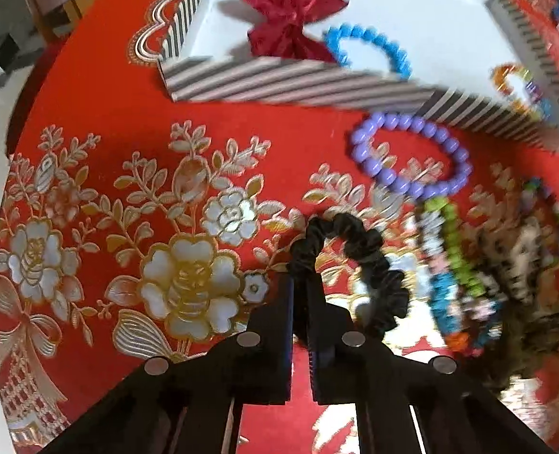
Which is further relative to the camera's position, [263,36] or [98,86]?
[98,86]

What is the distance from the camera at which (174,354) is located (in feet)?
0.415

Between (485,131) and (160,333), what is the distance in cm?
23.7

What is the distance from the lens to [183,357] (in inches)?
4.98

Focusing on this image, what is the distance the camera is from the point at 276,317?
0.093 m

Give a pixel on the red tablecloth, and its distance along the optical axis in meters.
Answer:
(109, 149), 0.148 meters

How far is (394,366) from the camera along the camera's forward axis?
0.067 meters

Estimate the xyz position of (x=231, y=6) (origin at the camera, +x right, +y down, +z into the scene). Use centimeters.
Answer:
(-4.0, -16.6, 17.7)

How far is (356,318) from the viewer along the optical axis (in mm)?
136

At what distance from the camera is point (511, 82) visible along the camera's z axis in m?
0.184

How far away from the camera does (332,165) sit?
15.3 centimetres

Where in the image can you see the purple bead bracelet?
(411, 159)

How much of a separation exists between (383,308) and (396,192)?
0.202 ft

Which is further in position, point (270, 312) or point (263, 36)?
point (263, 36)

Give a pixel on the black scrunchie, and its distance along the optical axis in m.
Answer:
(351, 269), 0.142 m

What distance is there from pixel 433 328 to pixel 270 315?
0.325ft

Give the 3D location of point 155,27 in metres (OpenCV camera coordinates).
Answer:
(-0.098, -0.150, 0.173)

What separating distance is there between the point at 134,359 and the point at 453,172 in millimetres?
210

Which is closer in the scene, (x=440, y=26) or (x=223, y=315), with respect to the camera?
(x=223, y=315)

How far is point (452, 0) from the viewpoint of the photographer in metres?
0.210
